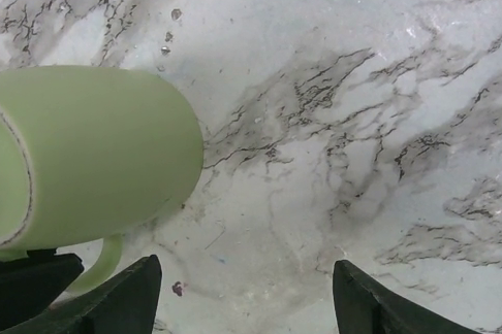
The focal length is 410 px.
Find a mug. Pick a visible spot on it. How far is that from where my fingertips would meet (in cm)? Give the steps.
Where the fingertips would meet: pixel (244, 271), depth ≈ 14.9 cm
Mug: pixel (72, 164), depth ≈ 14.3 cm
Ahead = object depth - fingertip depth = 14.3 - 14.9 = -0.6 cm
Right of the fingertips ≈ -6.1 cm
Down from the fingertips ≈ -3.9 cm
Straight-line distance = √(ahead² + right² + down²) = √((-0.6)² + (-6.1)² + (-3.9)²) = 7.3 cm
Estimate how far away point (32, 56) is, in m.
0.24
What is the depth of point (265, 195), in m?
0.22
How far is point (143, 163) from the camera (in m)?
0.17
